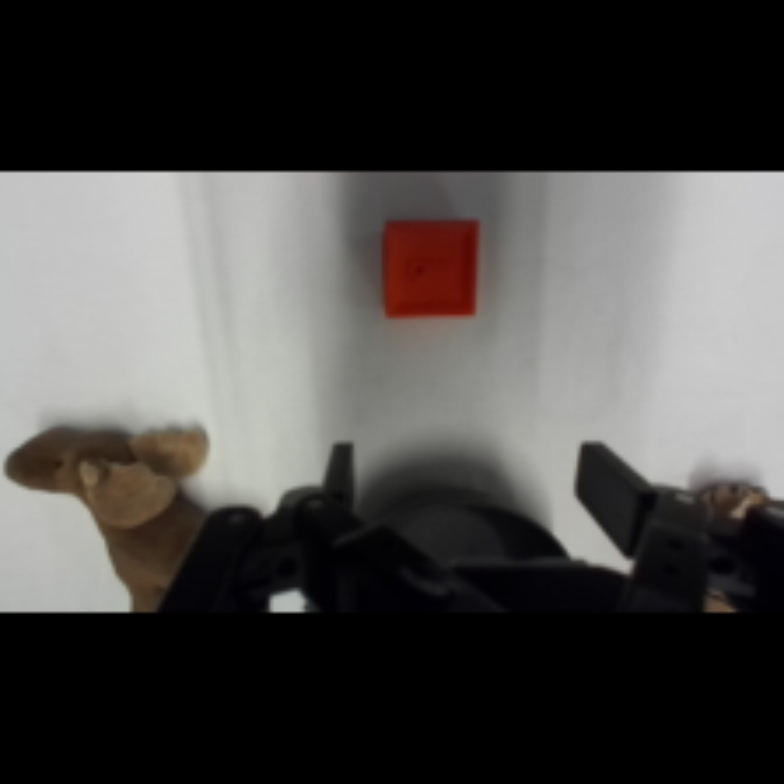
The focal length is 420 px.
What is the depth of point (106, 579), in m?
0.367
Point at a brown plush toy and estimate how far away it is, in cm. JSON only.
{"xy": [124, 491], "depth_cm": 28.4}
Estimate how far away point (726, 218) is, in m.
0.295
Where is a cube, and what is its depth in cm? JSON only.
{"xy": [432, 267], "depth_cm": 25.6}
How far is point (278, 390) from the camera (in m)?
0.324
